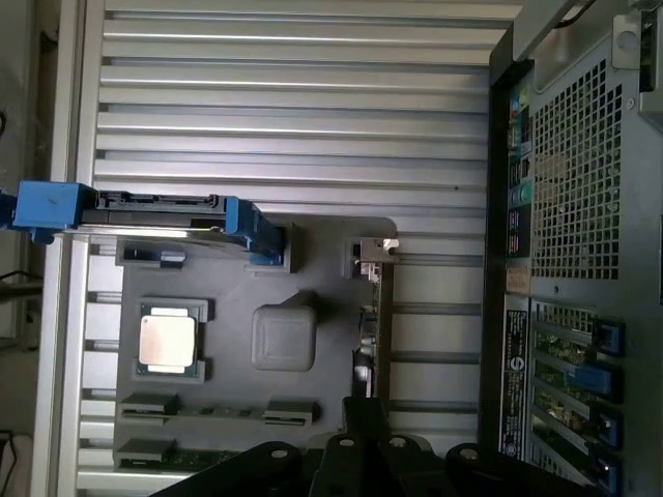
closest between the gpu located at column 373, row 331 and the narrow memory stick located at column 185, row 458: the gpu
distance from camera to the point at column 113, row 279: 34 cm
depth to the point at column 257, row 380: 32 cm
farther item, the point at column 303, row 106 vs the point at column 502, row 477: the point at column 303, row 106
farther one between the point at column 568, row 170 and the point at column 407, row 271: the point at column 407, row 271
the point at column 279, row 367 observed depth: 19 cm
the narrow memory stick located at column 185, row 458–the gpu located at column 373, row 331 distance: 19 cm
